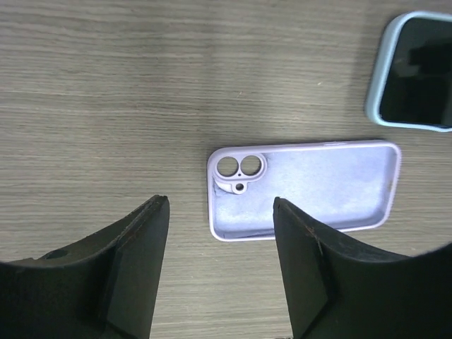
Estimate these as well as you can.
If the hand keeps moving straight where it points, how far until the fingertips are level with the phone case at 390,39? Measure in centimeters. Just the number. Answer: 10.2
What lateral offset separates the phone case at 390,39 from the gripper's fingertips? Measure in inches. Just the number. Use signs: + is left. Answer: -4.5
